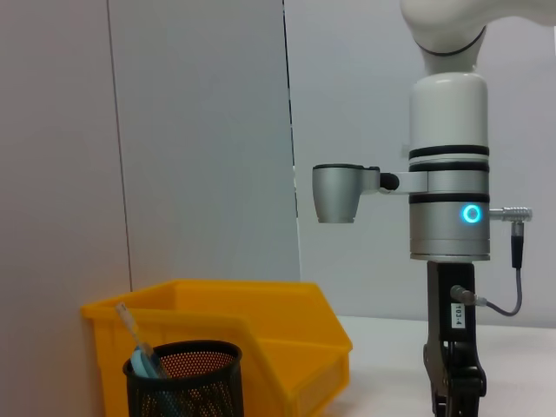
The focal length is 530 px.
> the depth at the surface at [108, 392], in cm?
I'd say 50.6 centimeters.
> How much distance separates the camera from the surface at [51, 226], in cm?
It's about 47.6 centimeters away.
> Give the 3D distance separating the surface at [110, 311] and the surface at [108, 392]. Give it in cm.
About 8.3 centimeters, straight-line.
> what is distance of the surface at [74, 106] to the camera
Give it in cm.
Maybe 50.6 centimeters.
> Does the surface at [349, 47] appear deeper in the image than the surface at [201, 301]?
Yep.
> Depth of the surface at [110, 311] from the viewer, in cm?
48.6 centimeters or so.
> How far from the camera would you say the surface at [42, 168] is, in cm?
Looks like 47.1 centimeters.
